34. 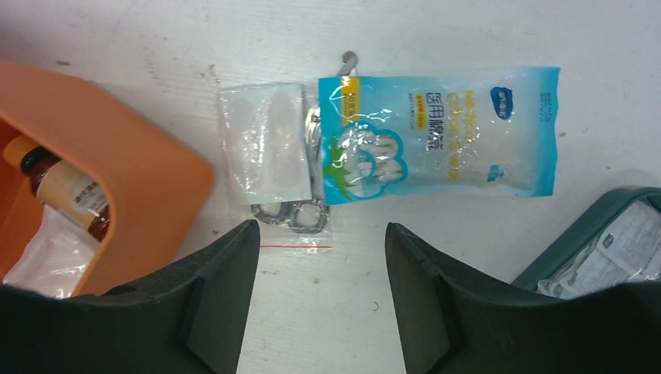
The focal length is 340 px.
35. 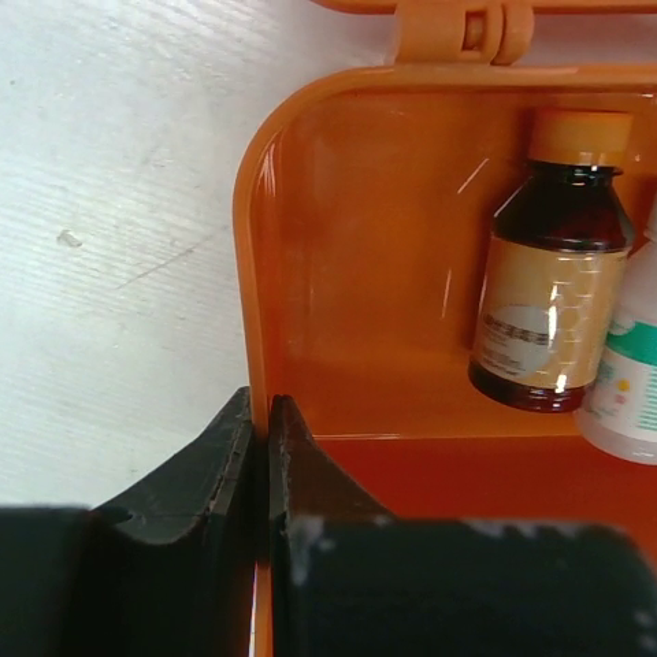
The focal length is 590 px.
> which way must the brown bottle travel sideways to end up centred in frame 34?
right
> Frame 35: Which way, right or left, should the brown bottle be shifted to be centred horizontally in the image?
left
